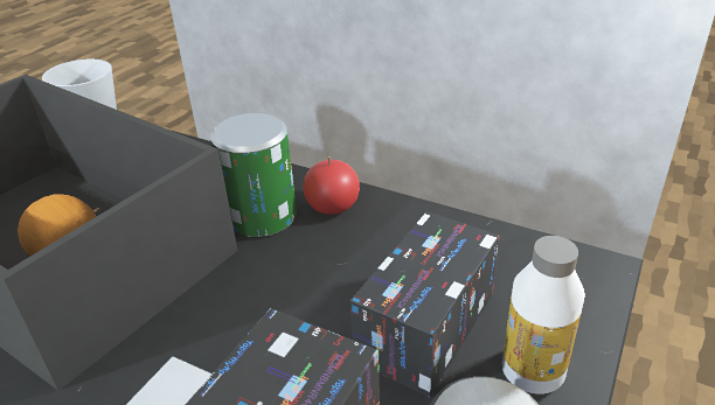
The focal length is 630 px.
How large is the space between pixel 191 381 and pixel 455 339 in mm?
203

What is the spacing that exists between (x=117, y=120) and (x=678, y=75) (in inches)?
27.27

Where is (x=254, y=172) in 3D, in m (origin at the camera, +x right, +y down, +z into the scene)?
(-0.098, -0.029, 0.602)

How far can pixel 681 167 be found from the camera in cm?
231.4

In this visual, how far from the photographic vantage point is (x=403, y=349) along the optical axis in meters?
0.473

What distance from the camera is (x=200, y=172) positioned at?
1.833 feet

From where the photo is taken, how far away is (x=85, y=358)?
522 millimetres

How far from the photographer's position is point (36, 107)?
2.372ft

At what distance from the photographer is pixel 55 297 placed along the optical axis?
0.478 m

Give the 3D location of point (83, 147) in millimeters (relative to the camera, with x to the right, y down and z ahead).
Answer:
(-303, -61, 706)

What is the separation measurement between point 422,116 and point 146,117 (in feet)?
6.661

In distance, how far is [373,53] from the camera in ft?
3.348

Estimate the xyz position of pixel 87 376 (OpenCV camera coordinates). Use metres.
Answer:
(-0.218, 0.140, 0.520)

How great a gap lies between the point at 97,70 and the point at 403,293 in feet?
1.856

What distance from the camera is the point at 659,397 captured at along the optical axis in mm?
1517

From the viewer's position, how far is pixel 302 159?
1235 mm
